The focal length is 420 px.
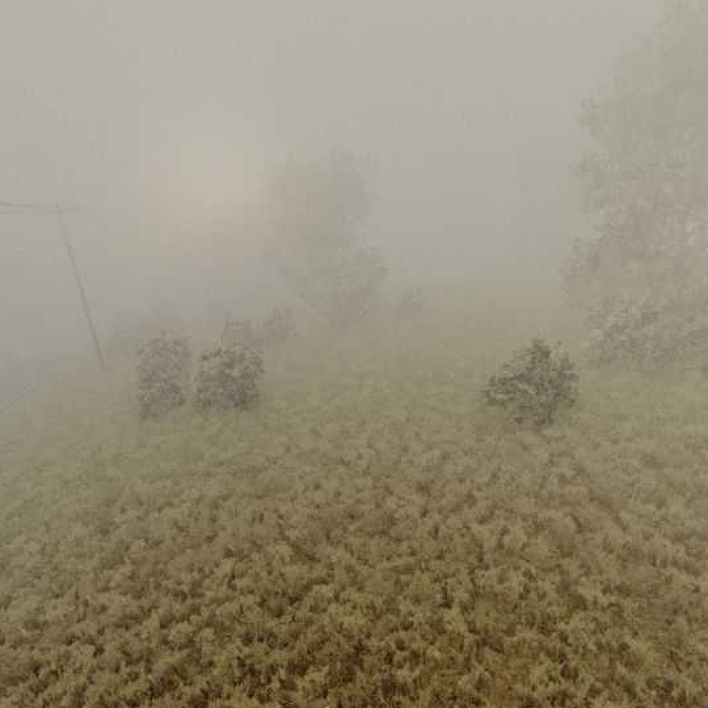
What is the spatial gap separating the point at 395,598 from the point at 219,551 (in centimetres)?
446

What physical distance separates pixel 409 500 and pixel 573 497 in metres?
3.91

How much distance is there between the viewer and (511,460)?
12137mm

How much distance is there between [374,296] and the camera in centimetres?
3495

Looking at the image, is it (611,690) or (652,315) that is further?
(652,315)

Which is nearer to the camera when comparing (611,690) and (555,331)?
(611,690)

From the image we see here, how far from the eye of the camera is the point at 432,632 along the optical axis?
25.5 ft

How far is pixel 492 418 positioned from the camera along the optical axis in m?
15.0

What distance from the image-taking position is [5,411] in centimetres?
2596

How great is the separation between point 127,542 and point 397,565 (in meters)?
7.43

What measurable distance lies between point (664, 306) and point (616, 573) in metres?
13.2

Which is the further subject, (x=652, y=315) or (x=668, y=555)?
(x=652, y=315)

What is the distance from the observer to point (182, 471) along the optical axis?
568 inches

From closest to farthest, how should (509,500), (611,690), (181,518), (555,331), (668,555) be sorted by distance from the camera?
(611,690) < (668,555) < (509,500) < (181,518) < (555,331)

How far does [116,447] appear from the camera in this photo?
17.8 meters

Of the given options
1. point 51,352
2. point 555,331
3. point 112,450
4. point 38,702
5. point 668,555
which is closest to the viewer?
point 38,702

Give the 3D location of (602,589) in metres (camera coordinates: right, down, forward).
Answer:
(4.73, 4.49, 7.99)

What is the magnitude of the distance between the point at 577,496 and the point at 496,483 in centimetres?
226

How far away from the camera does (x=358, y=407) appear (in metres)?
17.7

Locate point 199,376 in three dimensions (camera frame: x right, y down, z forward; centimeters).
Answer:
(-711, 107, 1924)

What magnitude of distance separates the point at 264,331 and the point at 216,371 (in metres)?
12.8
